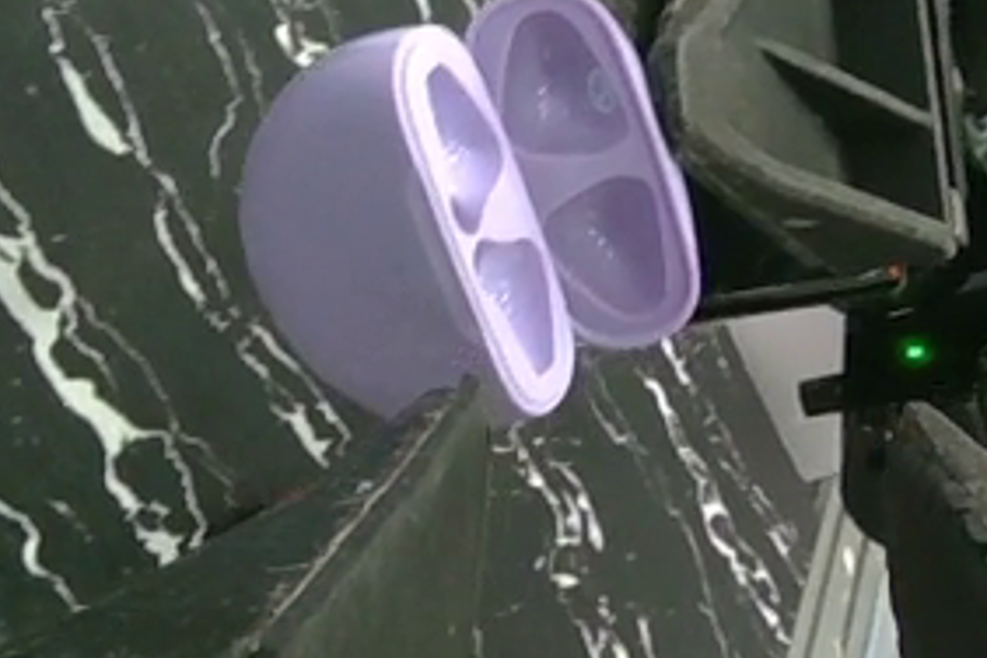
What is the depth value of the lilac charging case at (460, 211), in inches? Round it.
approx. 6 in
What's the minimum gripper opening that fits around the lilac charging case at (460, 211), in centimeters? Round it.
approx. 5 cm
